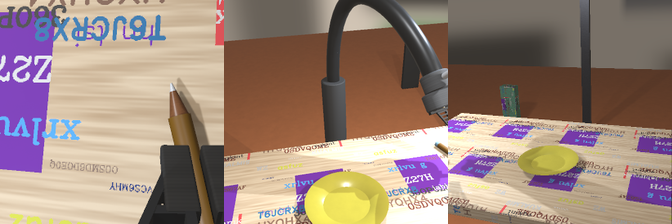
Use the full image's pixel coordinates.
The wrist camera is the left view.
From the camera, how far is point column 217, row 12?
190 mm
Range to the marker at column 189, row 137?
175 mm
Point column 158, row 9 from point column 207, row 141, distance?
88 mm
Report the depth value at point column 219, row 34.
189 mm
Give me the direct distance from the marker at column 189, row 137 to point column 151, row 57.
57 mm
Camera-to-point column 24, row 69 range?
222 mm
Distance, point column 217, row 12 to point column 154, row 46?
43 mm
